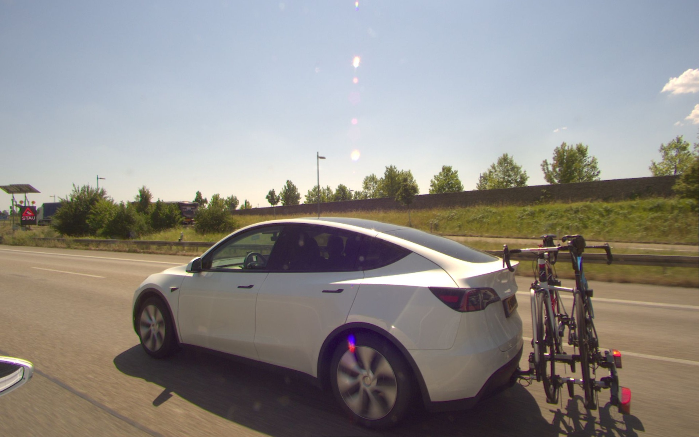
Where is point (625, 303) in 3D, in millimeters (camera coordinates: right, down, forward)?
(5719, 1566, 7414)

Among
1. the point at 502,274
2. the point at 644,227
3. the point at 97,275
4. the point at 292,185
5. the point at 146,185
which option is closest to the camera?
the point at 502,274

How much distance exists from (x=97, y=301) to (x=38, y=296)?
1.85m

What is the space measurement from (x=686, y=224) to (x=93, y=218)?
51525 millimetres

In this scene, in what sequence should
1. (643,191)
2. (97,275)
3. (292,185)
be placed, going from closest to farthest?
(97,275) → (643,191) → (292,185)

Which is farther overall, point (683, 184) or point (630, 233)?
point (630, 233)

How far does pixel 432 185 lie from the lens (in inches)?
2670

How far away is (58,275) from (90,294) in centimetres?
501

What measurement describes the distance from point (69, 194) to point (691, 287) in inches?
1929

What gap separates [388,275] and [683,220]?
31.4m

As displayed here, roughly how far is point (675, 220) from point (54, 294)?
3395cm

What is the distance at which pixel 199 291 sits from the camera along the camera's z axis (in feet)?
12.3

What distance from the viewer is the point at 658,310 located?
6854 millimetres

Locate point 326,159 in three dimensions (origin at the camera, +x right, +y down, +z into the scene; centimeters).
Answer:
(-185, -505, 2859)

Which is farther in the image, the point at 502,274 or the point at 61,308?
the point at 61,308

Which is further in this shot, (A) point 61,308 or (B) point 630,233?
(B) point 630,233

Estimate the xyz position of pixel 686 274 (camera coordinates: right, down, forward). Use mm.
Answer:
(10677, 1504, 11349)

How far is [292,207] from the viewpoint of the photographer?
2340 inches

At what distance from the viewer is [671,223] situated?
2450 cm

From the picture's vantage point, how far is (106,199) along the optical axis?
41.9 meters

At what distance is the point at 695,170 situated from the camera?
73.0 feet

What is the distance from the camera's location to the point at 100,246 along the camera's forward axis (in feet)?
87.7

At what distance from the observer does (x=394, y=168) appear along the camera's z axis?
157ft
